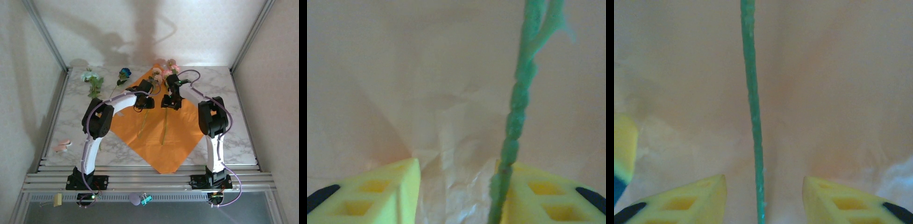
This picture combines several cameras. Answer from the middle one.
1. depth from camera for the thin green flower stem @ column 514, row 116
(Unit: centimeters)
10.0 centimeters.
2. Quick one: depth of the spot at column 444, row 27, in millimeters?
84 millimeters.
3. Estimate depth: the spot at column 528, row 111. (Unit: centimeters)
10.2 centimeters.
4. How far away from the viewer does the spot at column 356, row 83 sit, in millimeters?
78 millimeters.
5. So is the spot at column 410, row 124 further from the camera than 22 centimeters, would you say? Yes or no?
No.
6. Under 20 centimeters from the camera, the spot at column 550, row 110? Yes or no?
Yes.
